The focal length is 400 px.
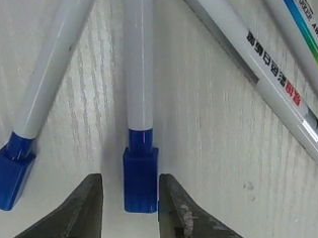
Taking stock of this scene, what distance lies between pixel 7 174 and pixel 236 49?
9.5cm

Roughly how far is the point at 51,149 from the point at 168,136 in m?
0.047

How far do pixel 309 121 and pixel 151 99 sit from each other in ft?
0.179

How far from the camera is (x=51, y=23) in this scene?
0.133 m

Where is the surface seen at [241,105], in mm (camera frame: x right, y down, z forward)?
(29, -5, 145)

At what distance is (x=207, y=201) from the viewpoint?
0.158 m

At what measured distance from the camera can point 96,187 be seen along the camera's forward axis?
12.8 centimetres

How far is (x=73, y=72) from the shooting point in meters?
0.144

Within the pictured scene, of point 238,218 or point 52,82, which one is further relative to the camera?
point 238,218

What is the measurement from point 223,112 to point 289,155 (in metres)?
0.030

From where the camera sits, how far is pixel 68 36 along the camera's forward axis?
0.438 ft

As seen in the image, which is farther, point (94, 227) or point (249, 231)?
point (249, 231)

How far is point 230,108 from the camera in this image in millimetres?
145

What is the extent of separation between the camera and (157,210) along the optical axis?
0.150m

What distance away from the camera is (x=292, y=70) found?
0.458 ft

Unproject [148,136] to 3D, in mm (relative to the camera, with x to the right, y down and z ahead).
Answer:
(-4, 6, 142)

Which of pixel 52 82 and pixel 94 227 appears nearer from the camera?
pixel 94 227

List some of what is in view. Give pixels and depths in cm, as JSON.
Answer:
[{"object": "upright white pen", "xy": [137, 21], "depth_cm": 13.5}, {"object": "purple-capped pen", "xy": [261, 82], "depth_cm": 13.4}]
